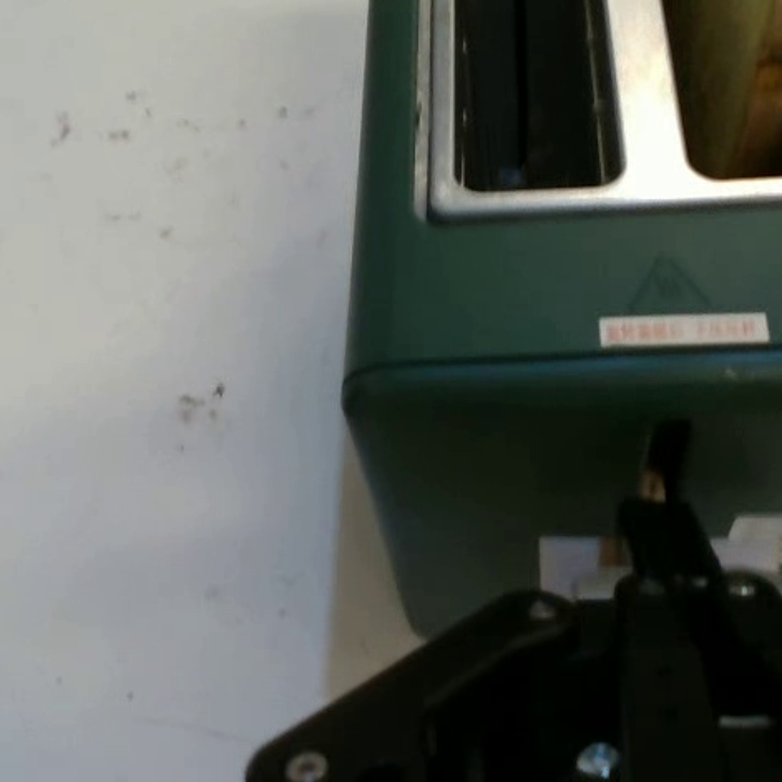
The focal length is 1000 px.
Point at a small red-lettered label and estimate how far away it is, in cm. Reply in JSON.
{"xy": [684, 332], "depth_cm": 18.3}
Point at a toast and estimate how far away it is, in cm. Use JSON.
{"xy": [767, 70], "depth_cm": 21.8}
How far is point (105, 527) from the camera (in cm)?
34.0
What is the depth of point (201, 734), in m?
0.30
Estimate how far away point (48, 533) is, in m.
0.34
